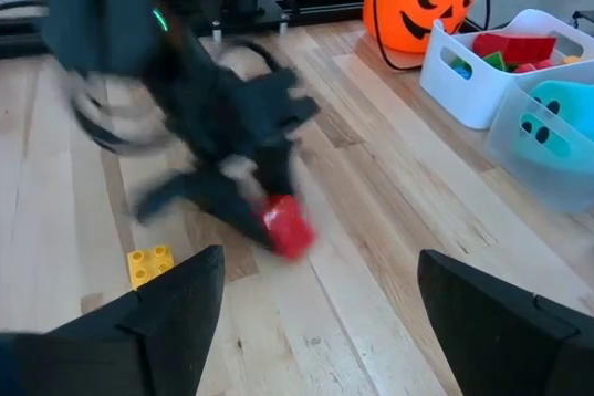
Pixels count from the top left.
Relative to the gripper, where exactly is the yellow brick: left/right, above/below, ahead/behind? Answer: left: 11.5 cm / down: 8.2 cm / forward: 13.9 cm
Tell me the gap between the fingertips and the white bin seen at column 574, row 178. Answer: 34.9 cm
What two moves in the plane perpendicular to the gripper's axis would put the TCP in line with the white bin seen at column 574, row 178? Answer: right: 25.9 cm / down: 4.4 cm
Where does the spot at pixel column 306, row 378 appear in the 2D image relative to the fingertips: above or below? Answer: below
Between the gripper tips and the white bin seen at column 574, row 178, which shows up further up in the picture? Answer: the white bin seen at column 574, row 178
